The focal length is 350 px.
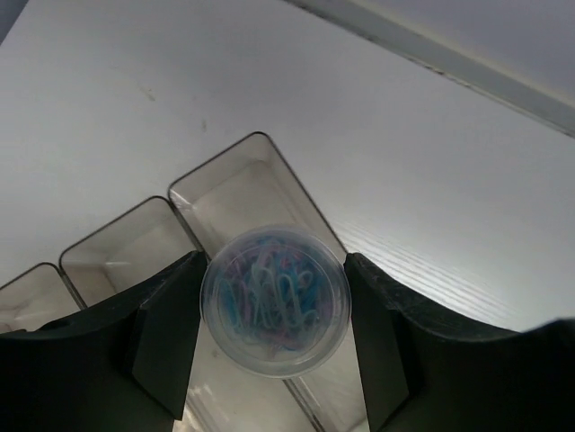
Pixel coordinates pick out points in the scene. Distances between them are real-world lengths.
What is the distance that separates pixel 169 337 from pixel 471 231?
0.894 feet

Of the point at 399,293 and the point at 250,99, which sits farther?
the point at 250,99

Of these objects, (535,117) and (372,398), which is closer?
(372,398)

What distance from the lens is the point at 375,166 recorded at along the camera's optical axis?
29.9 cm

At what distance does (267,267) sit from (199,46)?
24.4cm

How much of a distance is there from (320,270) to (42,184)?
255mm

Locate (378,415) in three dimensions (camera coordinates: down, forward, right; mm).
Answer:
(55, 98, 25)

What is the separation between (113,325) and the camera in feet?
0.239

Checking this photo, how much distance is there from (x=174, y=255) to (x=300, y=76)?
0.184 meters

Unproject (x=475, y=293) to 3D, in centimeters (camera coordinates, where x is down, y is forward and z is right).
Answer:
(6.0, 29.1, 15.5)

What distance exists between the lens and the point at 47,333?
6.4 centimetres

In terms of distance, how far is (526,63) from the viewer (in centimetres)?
32.0

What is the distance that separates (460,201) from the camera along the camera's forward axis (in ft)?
0.984

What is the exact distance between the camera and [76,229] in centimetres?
27.5

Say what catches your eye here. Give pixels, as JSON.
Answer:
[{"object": "round clear paper-clip tub", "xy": [274, 300]}]

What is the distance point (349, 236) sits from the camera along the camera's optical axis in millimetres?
290

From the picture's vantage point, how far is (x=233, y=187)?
11.24 inches

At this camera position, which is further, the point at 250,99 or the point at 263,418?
the point at 250,99
